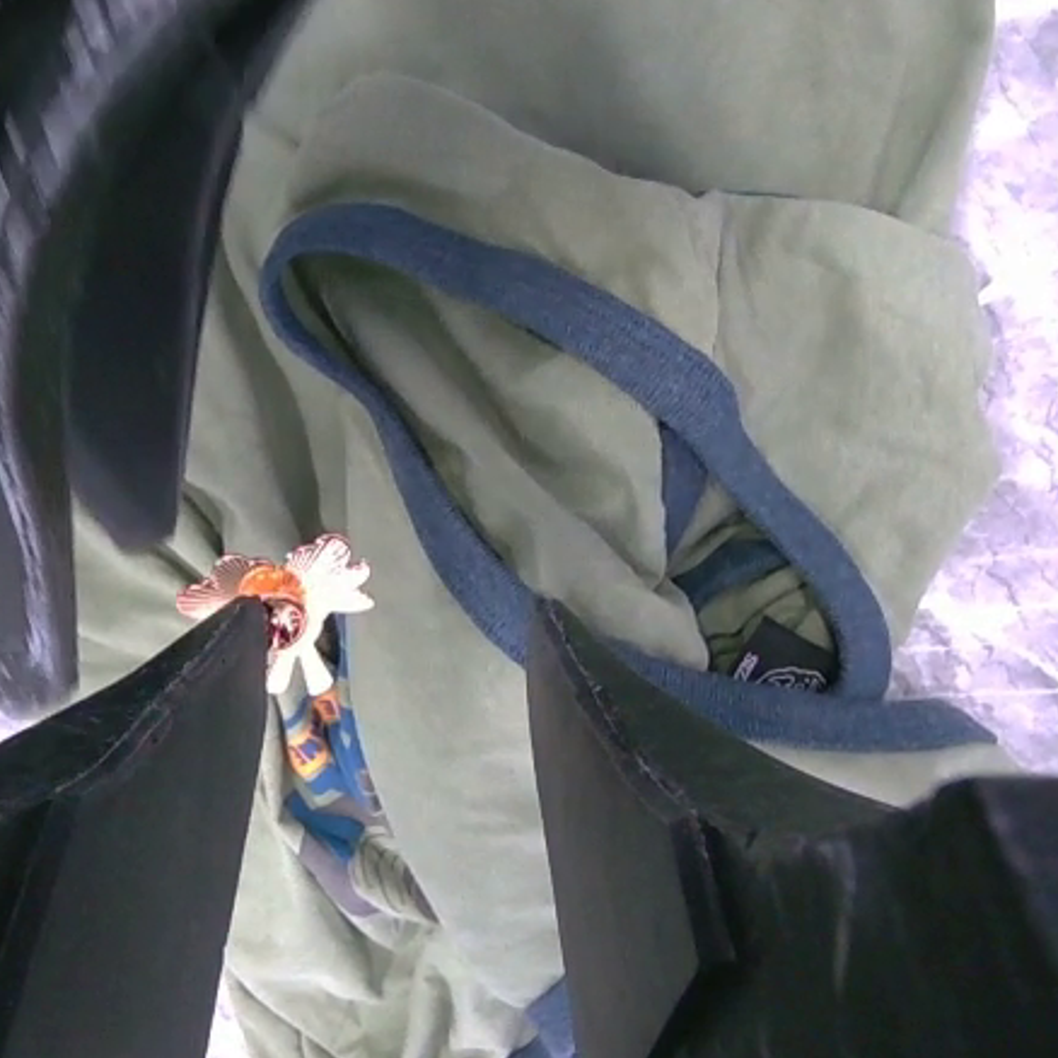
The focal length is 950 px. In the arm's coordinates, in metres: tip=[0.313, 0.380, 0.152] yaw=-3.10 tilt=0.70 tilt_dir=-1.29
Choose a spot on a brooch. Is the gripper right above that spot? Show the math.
Brooch: at (278, 593)
Spot straight below the gripper: (479, 506)
Gap right in the picture ~ -0.018 m
Gap up in the picture ~ 0.004 m
Picture right, in the arm's axes = (cos(yaw), sin(yaw)) = (cos(-3.10), sin(-3.10)) = (-0.999, -0.042)
Picture up, in the arm's axes = (-sin(yaw), cos(yaw)) = (0.042, -0.999)
Move = gap right * picture right + gap up * picture up = -0.018 * (-0.999, -0.042) + 0.004 * (0.042, -0.999) = (0.018, -0.003) m
New position = tip + move = (0.313, 0.380) + (0.018, -0.003) = (0.331, 0.377) m
Distance to move = sqrt(0.018**2 + (-0.003)**2) = 0.018 m
Lined up (within 0.02 m)? 0.018 < 0.02, so yes
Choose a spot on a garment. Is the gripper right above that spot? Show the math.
Garment: at (650, 221)
Spot straight below the gripper: (479, 506)
Gap right in the picture ~ 0.038 m
Gap up in the picture ~ 0.066 m
Picture right, in the arm's axes = (cos(yaw), sin(yaw)) = (cos(-3.10), sin(-3.10)) = (-0.999, -0.042)
Picture up, in the arm's axes = (-sin(yaw), cos(yaw)) = (0.042, -0.999)
Move = gap right * picture right + gap up * picture up = 0.038 * (-0.999, -0.042) + 0.066 * (0.042, -0.999) = (-0.035, -0.068) m
New position = tip + move = (0.313, 0.380) + (-0.035, -0.068) = (0.278, 0.312) m
Distance to move = sqrt((-0.035)**2 + (-0.068)**2) = 0.076 m
Lined up (within 0.02 m)? 0.076 >= 0.02, so no
